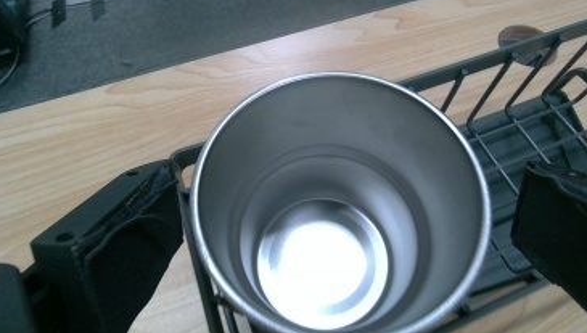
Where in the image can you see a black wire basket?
(531, 111)

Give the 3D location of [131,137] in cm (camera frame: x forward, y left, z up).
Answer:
(25.9, 11.7, 2.1)

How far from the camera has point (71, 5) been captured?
1315 mm

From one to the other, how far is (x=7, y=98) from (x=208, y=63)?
1.171m

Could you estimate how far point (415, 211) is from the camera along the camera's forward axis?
0.117 m

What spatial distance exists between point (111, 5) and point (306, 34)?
1.304m

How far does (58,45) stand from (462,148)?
4.796ft

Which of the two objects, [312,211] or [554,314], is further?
[554,314]

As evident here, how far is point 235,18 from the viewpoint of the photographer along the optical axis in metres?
1.252

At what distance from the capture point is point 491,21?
0.303 m

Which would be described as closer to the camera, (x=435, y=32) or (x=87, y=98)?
(x=87, y=98)

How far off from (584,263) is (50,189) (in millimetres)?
283

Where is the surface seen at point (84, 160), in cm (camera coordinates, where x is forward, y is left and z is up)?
(25.2, 14.7, 0.5)

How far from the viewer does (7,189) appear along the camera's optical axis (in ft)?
0.799

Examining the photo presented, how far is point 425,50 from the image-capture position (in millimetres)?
289

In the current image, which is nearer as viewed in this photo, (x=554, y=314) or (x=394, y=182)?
(x=394, y=182)

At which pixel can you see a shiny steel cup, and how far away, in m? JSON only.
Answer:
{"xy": [340, 150], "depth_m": 0.124}

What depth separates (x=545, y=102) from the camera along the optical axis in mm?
206

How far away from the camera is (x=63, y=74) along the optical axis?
1160 millimetres
